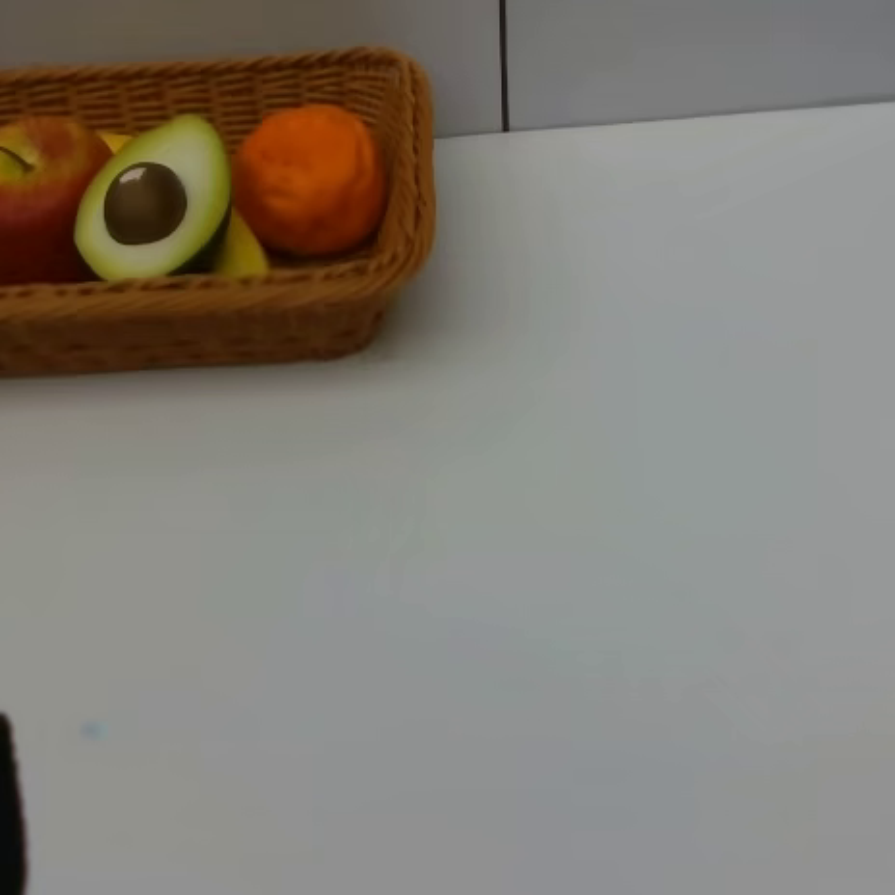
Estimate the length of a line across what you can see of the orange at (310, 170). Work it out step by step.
Actual span ≈ 7.1 cm
Edges: (310, 107), (310, 255)
Span in pixels = 255 - 107 = 148 px
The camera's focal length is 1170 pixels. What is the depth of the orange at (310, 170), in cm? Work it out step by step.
Distance = focal length · actual span / span in pixels = 1170 · 7.1 / 148 = 56.1 cm
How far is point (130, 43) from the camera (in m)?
0.640
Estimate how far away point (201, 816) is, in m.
0.406
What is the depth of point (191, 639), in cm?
45.5
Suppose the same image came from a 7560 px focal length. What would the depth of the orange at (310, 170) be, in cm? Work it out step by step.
Distance = focal length · actual span / span in pixels = 7560 · 7.1 / 148 = 362.7 cm
